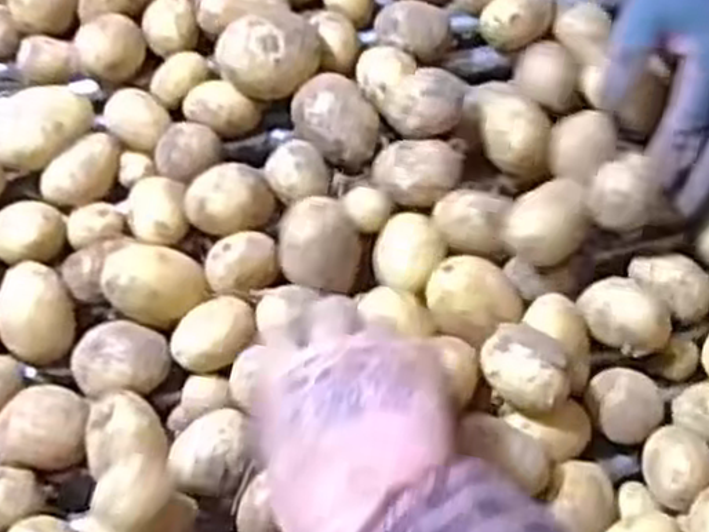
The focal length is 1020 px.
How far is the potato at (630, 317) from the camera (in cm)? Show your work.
Edges: (582, 316), (670, 317)
Real size ~ 4.8 cm
Size in the image = sqrt((670 - 582)**2 + (317 - 316)**2) = 88 px
Depth = focal length * real size / size in the image = 1020 * 4.8 / 88 = 55.6 cm
